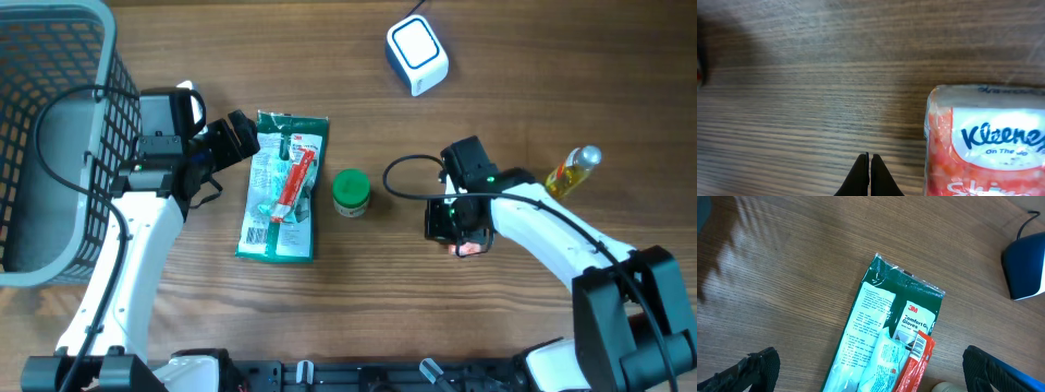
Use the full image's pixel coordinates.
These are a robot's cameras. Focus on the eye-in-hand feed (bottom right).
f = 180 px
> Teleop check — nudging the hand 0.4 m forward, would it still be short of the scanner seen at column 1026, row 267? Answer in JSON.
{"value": false}
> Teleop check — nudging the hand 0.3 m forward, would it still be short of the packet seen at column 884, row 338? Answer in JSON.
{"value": false}
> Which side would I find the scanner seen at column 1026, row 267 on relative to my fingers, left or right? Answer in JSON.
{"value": "right"}
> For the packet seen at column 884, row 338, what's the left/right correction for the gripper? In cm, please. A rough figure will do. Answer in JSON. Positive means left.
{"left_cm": -2}
